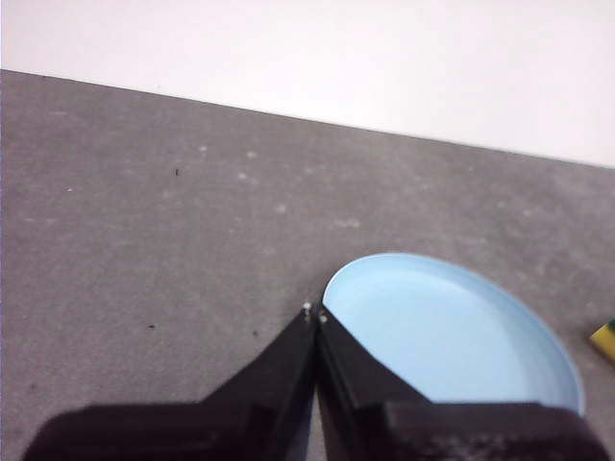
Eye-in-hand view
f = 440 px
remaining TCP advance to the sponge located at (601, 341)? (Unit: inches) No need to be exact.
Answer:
Approximately 9 inches.
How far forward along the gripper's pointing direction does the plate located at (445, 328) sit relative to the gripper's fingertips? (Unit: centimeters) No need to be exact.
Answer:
Roughly 20 centimeters ahead of the tips.
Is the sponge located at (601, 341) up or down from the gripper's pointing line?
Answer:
Move the gripper down.
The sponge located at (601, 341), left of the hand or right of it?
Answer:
Right, no doubt.
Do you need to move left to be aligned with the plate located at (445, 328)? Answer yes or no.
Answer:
No.
